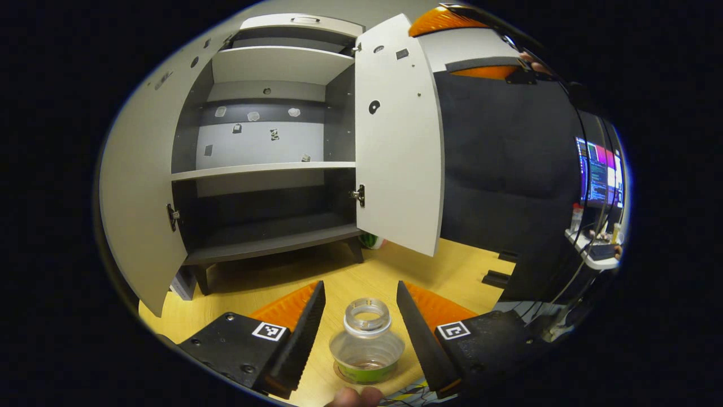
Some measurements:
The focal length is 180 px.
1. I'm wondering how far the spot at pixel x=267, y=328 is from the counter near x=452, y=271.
It comes to 51.2 cm.
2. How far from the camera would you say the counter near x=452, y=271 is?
About 44.2 cm.
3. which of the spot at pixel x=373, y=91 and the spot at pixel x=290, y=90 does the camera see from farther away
The spot at pixel x=290, y=90, I'd say.
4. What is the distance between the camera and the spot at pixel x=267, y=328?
6.0 cm or so.
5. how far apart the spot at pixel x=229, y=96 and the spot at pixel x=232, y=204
~45.3 cm
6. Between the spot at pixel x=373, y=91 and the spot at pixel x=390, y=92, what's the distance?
approx 6.7 cm
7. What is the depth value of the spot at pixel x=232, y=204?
I'd say 50.0 cm.
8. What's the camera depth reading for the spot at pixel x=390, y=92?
Depth: 31.2 cm.
